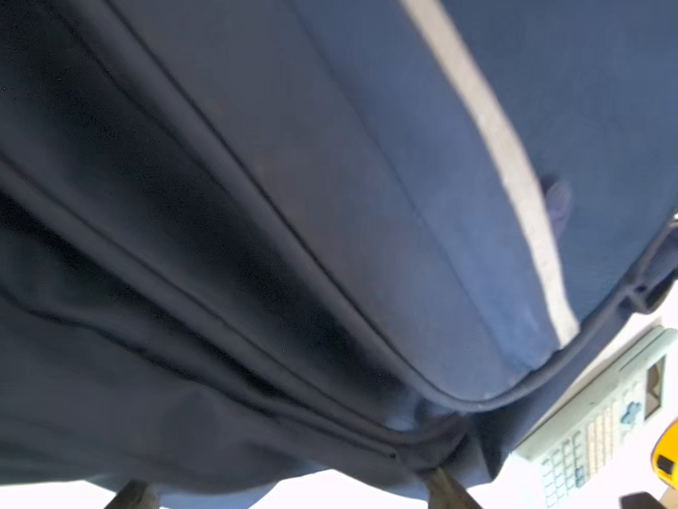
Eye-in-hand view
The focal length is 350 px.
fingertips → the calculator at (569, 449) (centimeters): 26.4
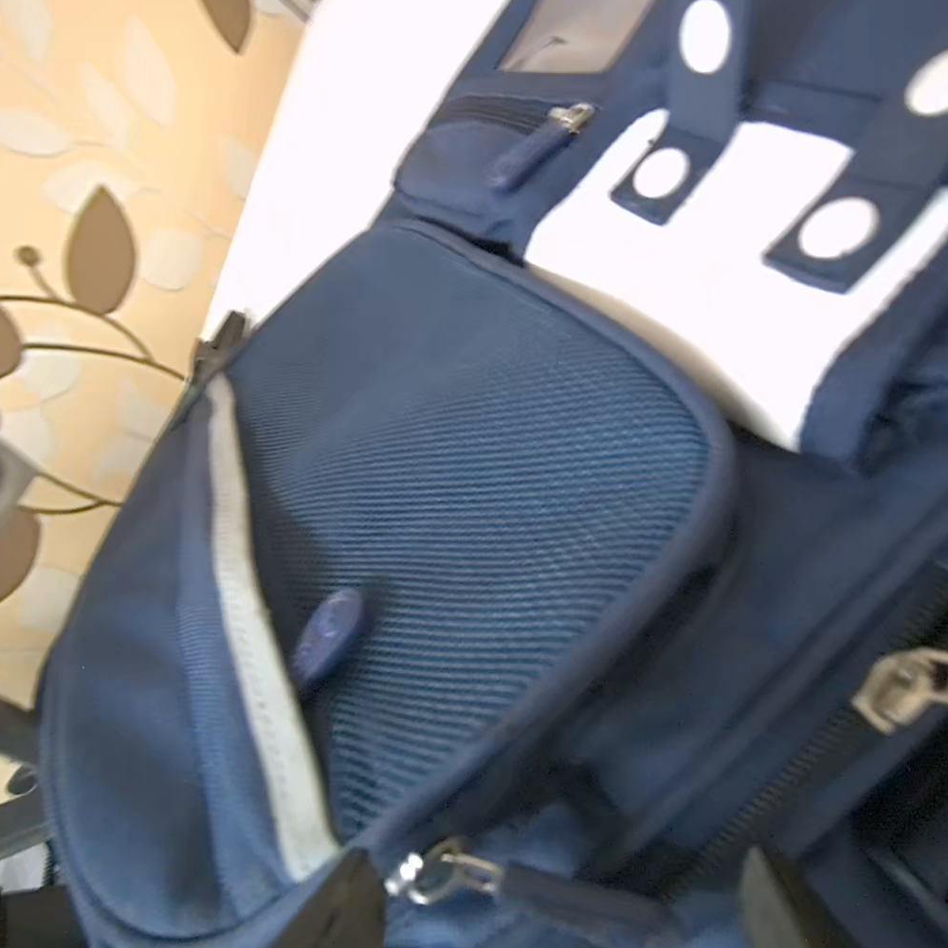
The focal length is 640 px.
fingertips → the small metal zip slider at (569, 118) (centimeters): 20.7
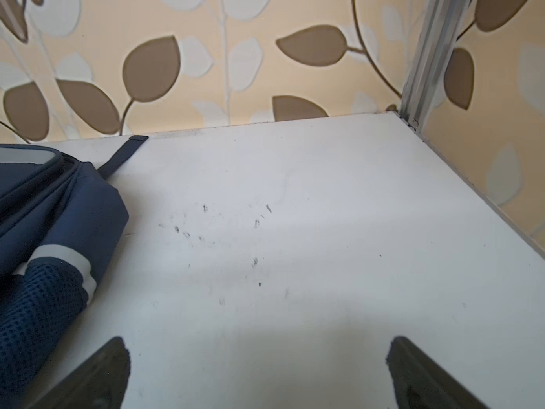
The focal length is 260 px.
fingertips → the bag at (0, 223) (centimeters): 21.7
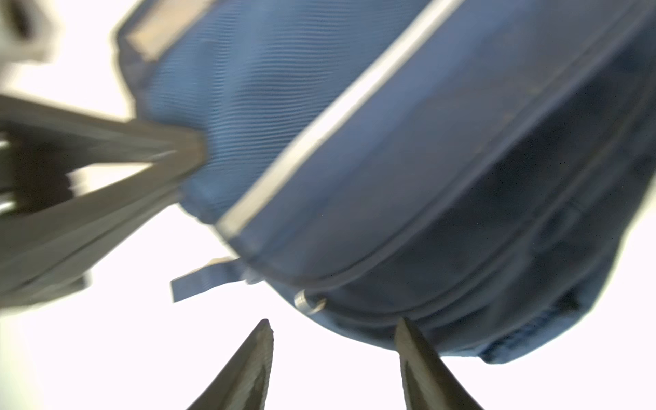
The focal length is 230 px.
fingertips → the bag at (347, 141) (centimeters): 7.4
